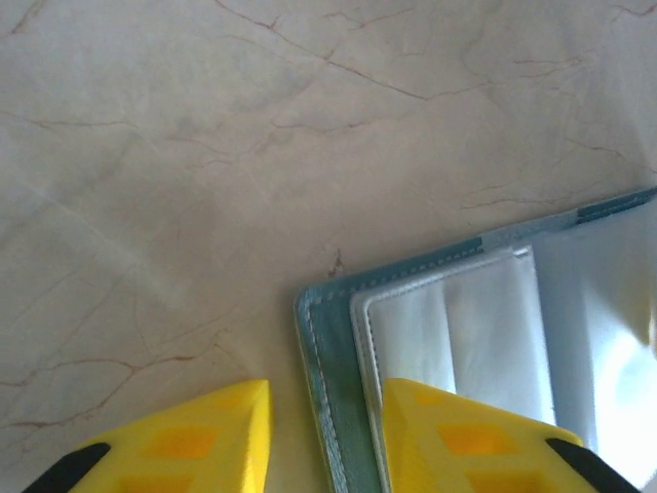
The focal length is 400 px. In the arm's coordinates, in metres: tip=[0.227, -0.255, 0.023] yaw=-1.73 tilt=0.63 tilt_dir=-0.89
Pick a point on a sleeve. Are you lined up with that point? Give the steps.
Sleeve: at (472, 330)
Where the gripper would land if lowered vertically: (319, 395)
Gap right in the image ≈ 0.042 m
Gap up in the image ≈ 0.013 m
Image right, in the arm's axes = (cos(yaw), sin(yaw)) = (cos(-1.73), sin(-1.73)) = (-0.159, -0.987)
Image up, in the arm's axes = (-sin(yaw), cos(yaw)) = (0.987, -0.159)
Move = gap right × image right + gap up × image up = 0.042 × (-0.159, -0.987) + 0.013 × (0.987, -0.159) = (0.006, -0.044) m
Target = tip + move = (0.227, -0.255) + (0.006, -0.044) = (0.233, -0.299) m
Distance to move = √(0.006² + (-0.044)²) = 0.044 m
Lined up (within 0.02 m)? 0.044 ≥ 0.02, so no
